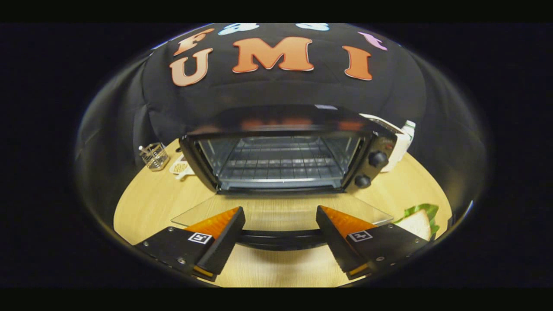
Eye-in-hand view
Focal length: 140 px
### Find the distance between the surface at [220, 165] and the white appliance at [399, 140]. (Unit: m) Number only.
0.444

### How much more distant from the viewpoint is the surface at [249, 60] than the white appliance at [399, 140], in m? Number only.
0.177

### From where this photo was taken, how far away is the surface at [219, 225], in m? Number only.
0.100

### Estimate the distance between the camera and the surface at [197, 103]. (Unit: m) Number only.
0.569

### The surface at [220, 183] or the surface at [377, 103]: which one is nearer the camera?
surface at [220, 183]

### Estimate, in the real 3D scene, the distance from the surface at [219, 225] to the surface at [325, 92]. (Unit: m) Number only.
0.653

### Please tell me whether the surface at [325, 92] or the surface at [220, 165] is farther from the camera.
surface at [325, 92]

